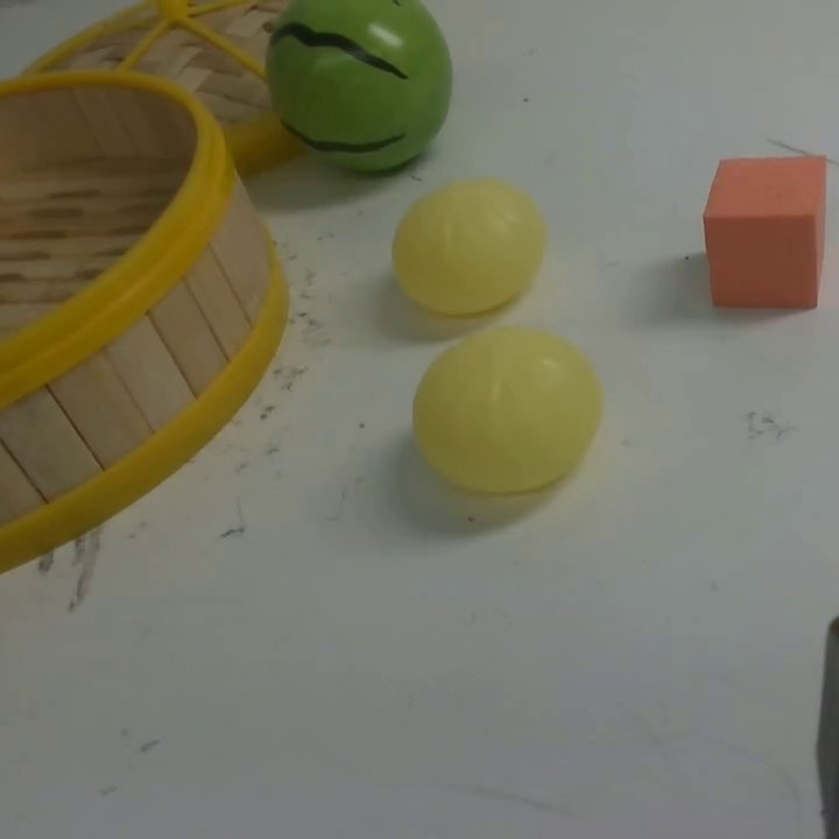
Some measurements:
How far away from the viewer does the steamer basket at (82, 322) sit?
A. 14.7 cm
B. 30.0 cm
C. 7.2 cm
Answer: B
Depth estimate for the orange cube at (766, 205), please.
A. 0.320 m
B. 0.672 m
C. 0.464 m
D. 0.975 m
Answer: A
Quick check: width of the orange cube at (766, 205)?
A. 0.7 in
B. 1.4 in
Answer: B
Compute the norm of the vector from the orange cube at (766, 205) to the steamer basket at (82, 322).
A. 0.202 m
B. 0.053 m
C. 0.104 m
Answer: A
